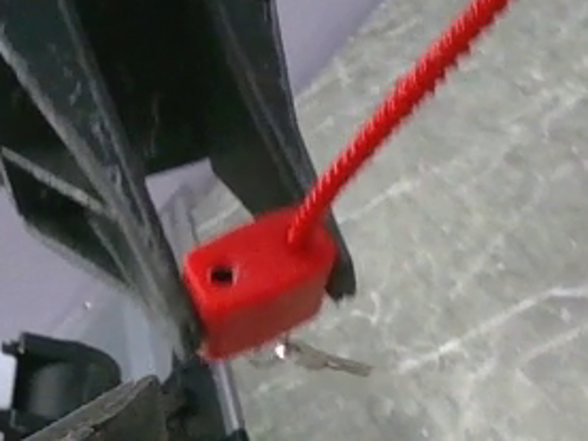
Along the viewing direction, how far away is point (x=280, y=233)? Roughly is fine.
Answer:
About 216 millimetres
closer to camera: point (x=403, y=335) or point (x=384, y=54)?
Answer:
Point (x=403, y=335)
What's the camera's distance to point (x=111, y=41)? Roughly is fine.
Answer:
About 256 millimetres
